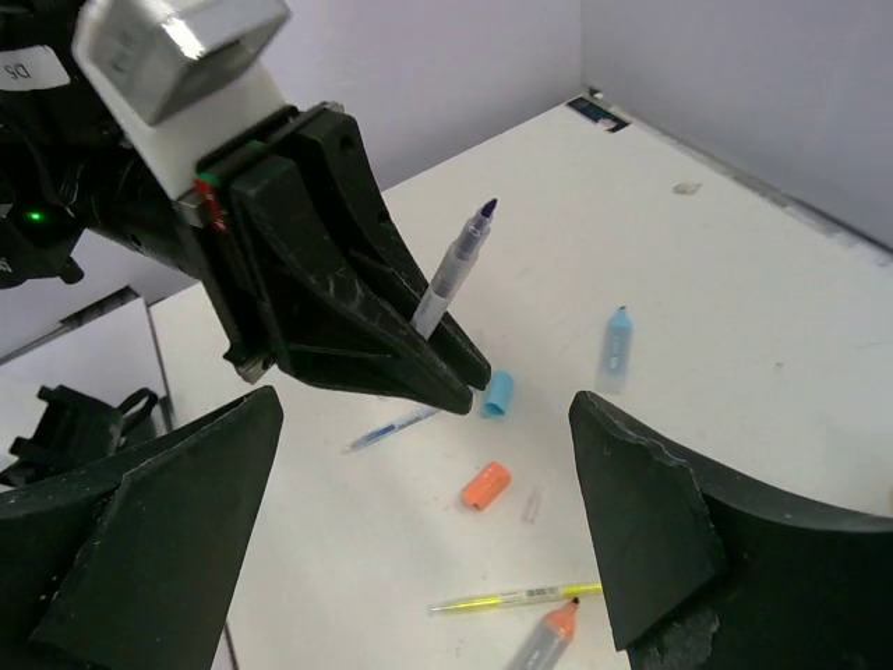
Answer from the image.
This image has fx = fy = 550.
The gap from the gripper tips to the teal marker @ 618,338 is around 426 mm.
